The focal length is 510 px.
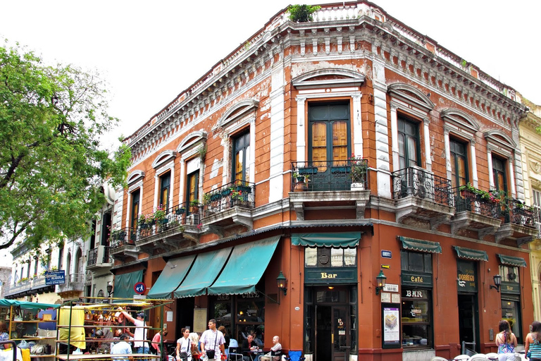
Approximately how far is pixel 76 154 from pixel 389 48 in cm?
1134

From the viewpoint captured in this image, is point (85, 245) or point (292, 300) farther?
point (85, 245)

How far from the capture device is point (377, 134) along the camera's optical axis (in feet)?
51.3

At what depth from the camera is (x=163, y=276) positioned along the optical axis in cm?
2072

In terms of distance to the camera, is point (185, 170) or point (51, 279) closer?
point (185, 170)

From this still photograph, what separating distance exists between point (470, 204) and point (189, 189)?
11.0 metres

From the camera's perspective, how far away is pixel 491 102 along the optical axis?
67.7 ft

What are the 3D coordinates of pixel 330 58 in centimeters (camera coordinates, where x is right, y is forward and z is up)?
(189, 1634, 387)

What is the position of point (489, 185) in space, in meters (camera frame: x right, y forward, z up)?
(8.41, 19.69, -0.18)

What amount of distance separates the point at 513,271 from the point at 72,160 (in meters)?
17.0

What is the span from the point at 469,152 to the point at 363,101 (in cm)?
595

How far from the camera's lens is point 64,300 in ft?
115

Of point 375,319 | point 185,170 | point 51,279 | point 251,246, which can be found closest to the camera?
point 375,319

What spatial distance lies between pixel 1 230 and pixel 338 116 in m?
12.7

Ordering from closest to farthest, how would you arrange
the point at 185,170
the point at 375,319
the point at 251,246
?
the point at 375,319
the point at 251,246
the point at 185,170

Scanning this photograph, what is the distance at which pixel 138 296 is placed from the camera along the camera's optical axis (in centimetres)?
2217

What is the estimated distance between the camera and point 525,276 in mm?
20359

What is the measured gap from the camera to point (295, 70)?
650 inches

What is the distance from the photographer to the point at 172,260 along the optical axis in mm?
21078

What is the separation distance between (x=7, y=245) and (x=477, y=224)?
16507 mm

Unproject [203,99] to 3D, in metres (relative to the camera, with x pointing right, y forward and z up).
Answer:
(-2.77, 21.11, 3.34)

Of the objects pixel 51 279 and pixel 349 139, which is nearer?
pixel 349 139

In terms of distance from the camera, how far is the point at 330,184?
15.1m
